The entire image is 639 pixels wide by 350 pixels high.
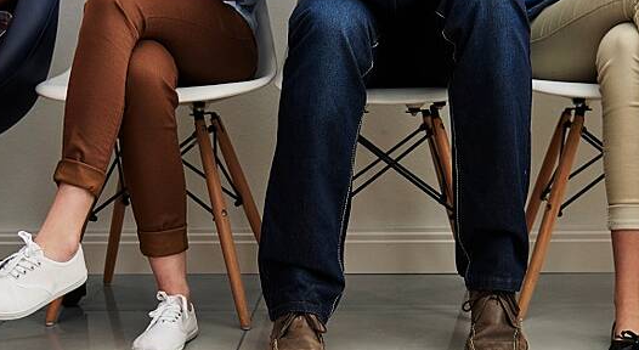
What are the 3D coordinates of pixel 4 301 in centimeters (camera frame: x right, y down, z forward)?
(-48, 19, 152)

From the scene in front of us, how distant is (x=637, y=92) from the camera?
5.20 ft

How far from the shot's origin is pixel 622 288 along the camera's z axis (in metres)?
1.60

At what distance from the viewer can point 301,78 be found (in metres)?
1.51

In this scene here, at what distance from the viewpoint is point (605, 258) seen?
237 cm

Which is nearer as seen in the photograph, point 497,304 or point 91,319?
point 497,304

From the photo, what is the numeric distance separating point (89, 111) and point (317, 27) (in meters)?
0.40

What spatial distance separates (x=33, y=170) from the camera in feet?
8.03

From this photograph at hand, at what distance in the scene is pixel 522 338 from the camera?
1560mm

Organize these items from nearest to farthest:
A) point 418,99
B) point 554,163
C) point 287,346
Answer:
point 287,346 < point 418,99 < point 554,163

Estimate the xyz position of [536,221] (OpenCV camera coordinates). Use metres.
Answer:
(0.52, 0.11, 2.41)

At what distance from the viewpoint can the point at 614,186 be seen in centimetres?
161

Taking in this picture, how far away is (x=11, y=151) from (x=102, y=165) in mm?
912

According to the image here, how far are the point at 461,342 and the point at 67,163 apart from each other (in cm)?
73

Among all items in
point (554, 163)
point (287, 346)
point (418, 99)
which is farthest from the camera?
point (554, 163)

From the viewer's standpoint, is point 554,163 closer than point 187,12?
No

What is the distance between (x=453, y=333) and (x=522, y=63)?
0.52 meters

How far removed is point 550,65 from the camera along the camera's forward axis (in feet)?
5.87

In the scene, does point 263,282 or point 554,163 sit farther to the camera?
point 554,163

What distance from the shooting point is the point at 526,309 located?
6.26 ft

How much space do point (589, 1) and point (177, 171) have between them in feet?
2.48

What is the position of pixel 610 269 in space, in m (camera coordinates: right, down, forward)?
(0.69, 0.22, 2.37)

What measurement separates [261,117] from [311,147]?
927 mm
